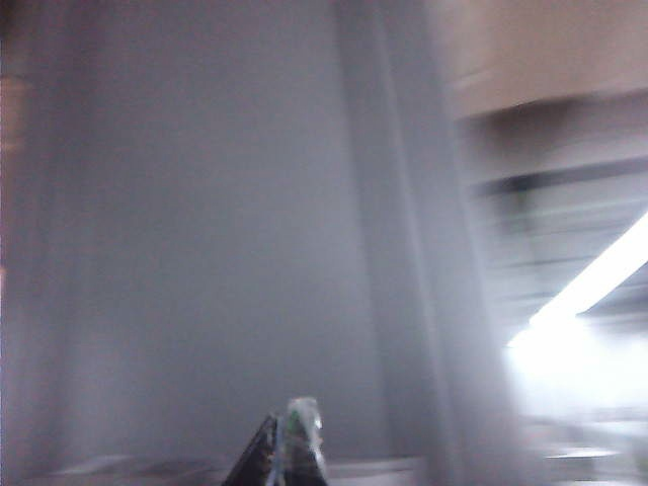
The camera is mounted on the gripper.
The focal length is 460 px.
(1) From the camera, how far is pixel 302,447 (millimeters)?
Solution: about 83 mm
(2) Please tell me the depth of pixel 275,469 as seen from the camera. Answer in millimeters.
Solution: about 81 mm
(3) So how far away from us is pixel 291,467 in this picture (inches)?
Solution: about 3.1 in
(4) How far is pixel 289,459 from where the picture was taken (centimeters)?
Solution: about 8.1 cm
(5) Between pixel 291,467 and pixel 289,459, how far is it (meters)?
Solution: about 0.002 m
